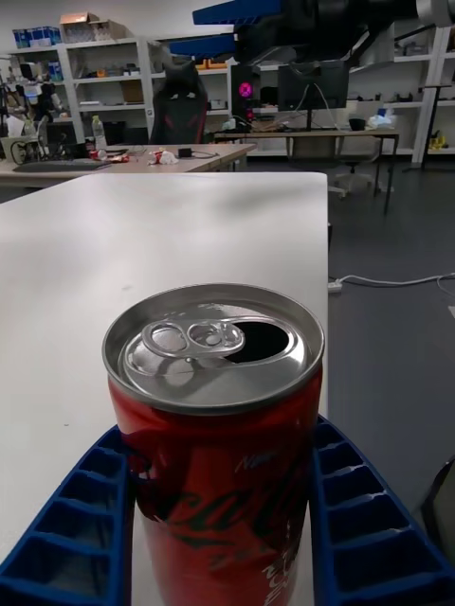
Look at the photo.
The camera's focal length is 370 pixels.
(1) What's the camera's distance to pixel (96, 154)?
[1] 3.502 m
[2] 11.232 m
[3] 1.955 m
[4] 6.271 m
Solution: [3]
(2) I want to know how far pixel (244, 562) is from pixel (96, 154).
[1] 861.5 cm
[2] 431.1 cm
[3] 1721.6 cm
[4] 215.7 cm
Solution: [4]
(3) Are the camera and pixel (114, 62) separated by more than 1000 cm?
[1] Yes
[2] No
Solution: [2]
